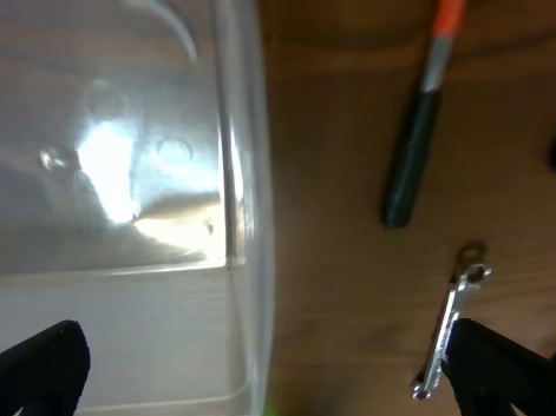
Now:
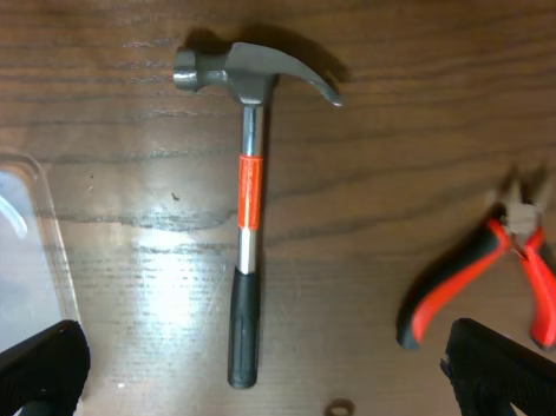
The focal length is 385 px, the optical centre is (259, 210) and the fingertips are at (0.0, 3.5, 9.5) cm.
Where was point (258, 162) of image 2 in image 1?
out of view
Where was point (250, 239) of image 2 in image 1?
[443, 50]
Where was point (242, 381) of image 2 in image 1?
[397, 218]
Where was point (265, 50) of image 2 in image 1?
out of view
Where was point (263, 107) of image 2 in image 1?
out of view
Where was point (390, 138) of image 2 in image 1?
out of view
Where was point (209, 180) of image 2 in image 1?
out of view
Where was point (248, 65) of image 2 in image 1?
out of view
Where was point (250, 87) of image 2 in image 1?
out of view
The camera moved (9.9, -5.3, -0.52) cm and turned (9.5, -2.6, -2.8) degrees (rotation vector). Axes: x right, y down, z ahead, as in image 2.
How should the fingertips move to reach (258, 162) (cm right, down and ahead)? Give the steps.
Match in image 1: out of view, so can't triangulate
Depth by eye ≈ 16.3 cm
Right of the camera = (x − centre x) × depth / focal length = (258 − 259) × 16.3 / 385 = 0.0 cm
Down from the camera = (y − centre y) × depth / focal length = (162 − 210) × 16.3 / 385 = -2.0 cm
From the fingertips = (right, down, depth) − fingertips = (0.0, -2.0, 16.3) − (0.0, 3.5, 9.5) = (0.0, -5.5, 6.8) cm
Would closing now pinch that exact spot? no
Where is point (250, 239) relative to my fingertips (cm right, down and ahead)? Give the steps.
Match in image 1: (443, 50)
Lens distortion: small
Without the rotation = (443, 50) rotated by (-9.5, 2.6, 2.8) degrees = (461, 127)
Parallax in x = 461 − 250 = 211 px
Pixels from centre = 461 − 259 = 202 px
Depth = (focal length × move right − pixels from centre × move ahead) / parallax = (385 × 9.9 − 202 × (-0.52)) / 211 = (3811.5 − (-105.04)) / 211 = 3916.54 / 211 = 18.6 cm
Right of the camera = (x − centre x) × depth / focal length = (250 − 259) × 18.6 / 385 = -0.4 cm
Down from the camera = (y − centre y) × depth / focal length = (239 − 210) × 18.6 / 385 = 1.4 cm
From the fingertips = (right, down, depth) − fingertips = (-0.4, 1.4, 18.6) − (0.0, 3.5, 9.5) = (-0.4, -2.1, 9.1) cm
Would closing now pinch that exact spot? no
